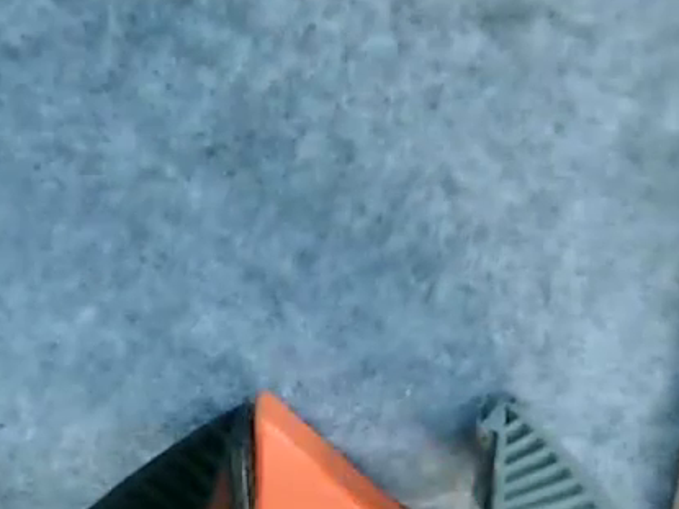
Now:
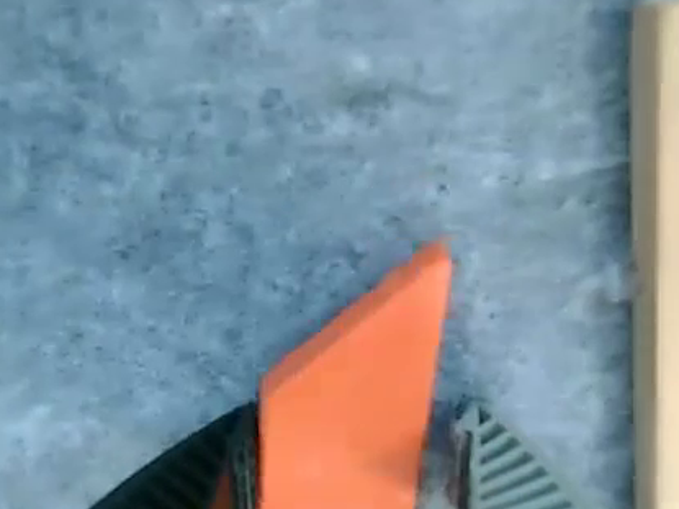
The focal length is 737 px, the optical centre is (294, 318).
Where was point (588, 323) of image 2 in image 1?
[674, 292]
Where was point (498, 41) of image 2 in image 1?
out of view
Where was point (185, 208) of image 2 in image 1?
[284, 112]
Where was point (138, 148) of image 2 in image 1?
[247, 37]
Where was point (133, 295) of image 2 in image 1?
[208, 201]
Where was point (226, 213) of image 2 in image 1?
[327, 124]
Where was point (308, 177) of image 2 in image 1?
[423, 96]
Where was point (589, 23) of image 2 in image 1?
out of view
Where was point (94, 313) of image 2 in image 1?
[162, 216]
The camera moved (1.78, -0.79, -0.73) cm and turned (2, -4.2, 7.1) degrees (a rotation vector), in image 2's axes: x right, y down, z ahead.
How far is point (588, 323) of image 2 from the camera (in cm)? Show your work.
Same point in image 1: (674, 292)
Lens distortion: small
Corrected for the turn = (674, 292) rotated by (-2, 4.2, -7.1) degrees = (739, 265)
Disparity in x = 739 - 588 = 151 px
Pixels from centre = 739 - 294 = 445 px
Depth = (focal length · move right - pixels from centre · move ahead) / disparity = (737 · 1.78 - 445 · (-0.73)) / 151 = (1311.86 - (-324.85)) / 151 = 1636.71 / 151 = 10.8 cm
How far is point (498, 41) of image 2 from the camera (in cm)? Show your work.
Same point in image 1: out of view, so can't triangulate
Depth by eye ≈ 9.2 cm
